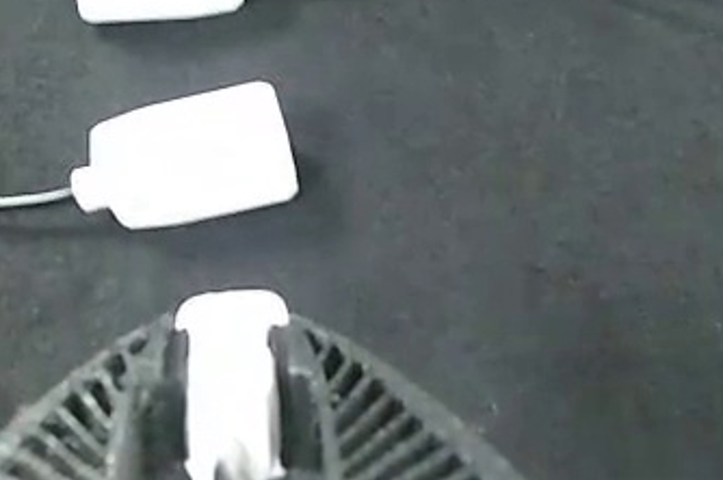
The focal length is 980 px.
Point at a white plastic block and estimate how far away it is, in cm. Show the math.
Position in the image: (230, 407)
Edges: (185, 397), (277, 392)
Size in pixels = √((277 - 185)² + (397 - 392)²) = 92 px
Actual size ≈ 1.2 cm
Distance from the camera = focal length × actual size / size in pixels = 980 × 1.2 / 92 = 12.8 cm
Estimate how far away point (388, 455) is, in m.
0.104
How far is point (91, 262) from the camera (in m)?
0.252
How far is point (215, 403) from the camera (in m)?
0.125
